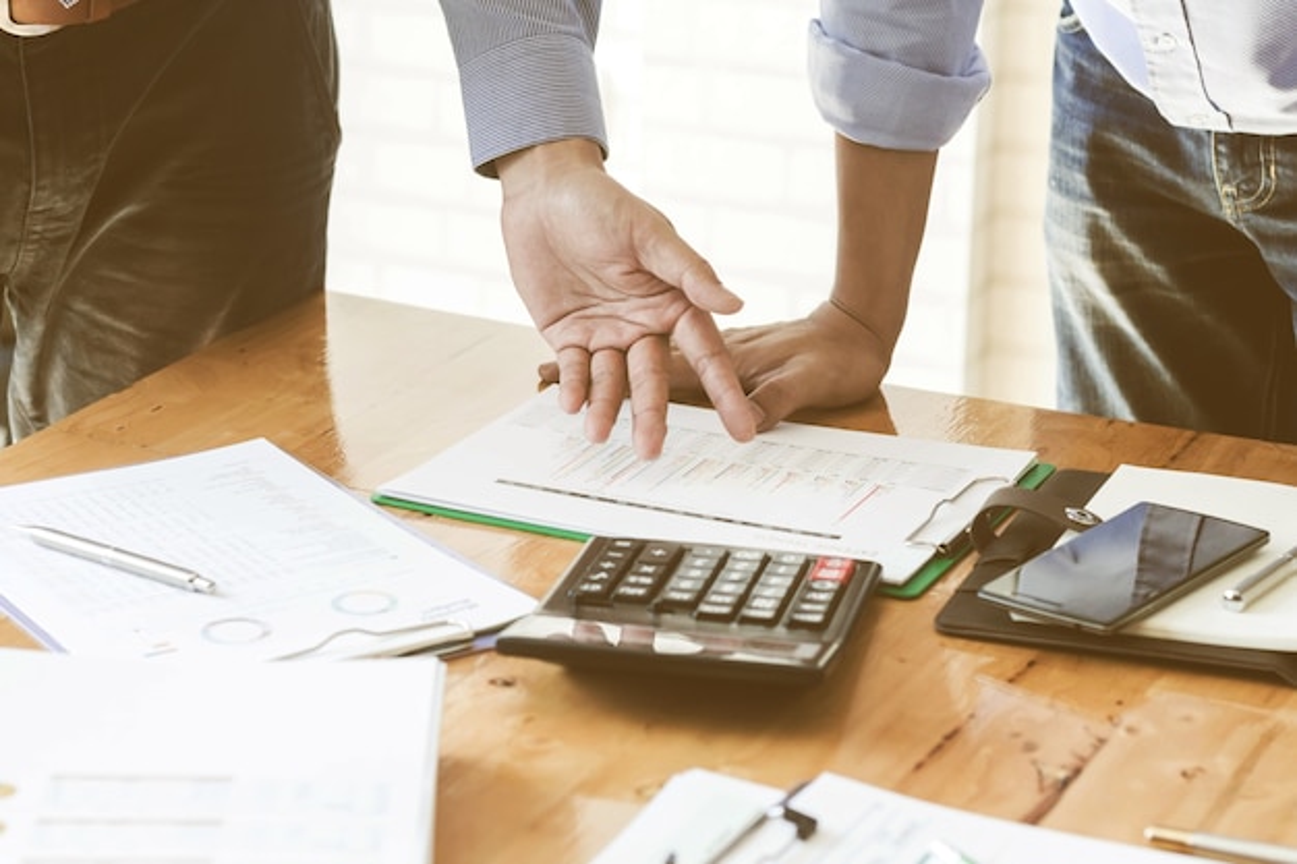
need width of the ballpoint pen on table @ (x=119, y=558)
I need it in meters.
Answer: 0.009 m
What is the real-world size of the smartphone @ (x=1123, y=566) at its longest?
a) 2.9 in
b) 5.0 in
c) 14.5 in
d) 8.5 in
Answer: b
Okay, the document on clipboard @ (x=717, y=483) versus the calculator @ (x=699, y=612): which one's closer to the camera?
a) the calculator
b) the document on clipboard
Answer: a
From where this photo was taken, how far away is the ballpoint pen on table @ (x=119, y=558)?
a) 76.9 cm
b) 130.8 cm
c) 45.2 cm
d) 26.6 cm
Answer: b
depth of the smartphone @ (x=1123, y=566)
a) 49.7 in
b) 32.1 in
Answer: a
